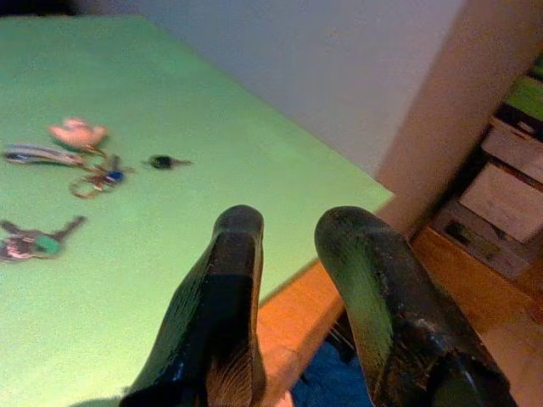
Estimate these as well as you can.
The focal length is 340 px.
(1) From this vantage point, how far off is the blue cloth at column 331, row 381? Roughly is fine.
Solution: That's 72cm.
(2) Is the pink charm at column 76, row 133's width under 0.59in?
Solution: no
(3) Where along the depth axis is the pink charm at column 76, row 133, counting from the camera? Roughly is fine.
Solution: It's about 33cm away.
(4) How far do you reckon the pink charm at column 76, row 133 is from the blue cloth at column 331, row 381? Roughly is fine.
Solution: They're about 67cm apart.
